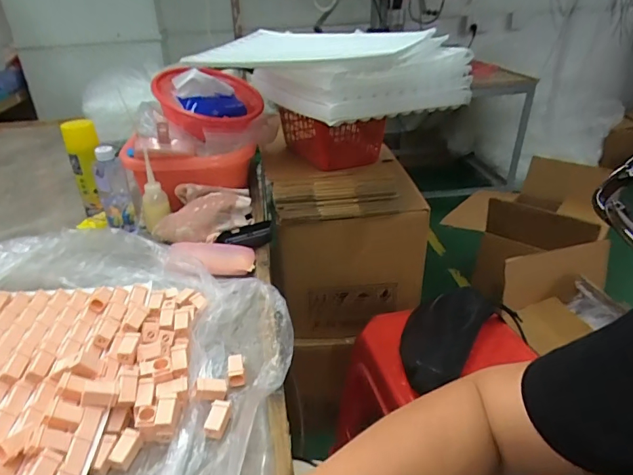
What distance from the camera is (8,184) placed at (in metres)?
1.055

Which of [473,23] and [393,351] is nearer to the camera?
[393,351]

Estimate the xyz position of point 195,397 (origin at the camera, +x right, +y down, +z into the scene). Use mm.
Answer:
(-141, 186, 503)

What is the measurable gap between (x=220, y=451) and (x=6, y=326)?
1.167 feet

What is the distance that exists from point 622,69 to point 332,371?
2306 millimetres

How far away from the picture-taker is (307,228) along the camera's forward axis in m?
0.889

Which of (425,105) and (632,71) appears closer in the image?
(425,105)

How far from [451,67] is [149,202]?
611 mm

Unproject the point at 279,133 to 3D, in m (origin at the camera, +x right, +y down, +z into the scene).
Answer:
(-0.086, -0.237, 0.998)

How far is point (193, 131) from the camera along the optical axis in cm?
85.4

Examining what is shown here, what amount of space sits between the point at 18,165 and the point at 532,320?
1.381 metres

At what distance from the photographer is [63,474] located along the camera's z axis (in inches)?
15.39

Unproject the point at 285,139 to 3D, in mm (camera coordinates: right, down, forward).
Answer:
(-74, -233, 1039)

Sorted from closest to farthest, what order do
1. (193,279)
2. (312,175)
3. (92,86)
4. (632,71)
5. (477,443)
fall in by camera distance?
1. (477,443)
2. (193,279)
3. (312,175)
4. (92,86)
5. (632,71)

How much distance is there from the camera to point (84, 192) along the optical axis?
2.930 ft

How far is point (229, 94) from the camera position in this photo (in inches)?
36.73

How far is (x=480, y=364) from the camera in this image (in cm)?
78.8

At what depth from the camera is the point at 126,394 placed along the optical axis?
0.466 m

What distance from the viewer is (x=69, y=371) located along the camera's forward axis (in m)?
0.473

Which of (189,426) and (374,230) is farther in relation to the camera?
(374,230)

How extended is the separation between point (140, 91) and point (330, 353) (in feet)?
2.806

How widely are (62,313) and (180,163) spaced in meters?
0.354

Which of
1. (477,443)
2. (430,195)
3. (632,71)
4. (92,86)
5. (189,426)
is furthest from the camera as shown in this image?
(632,71)
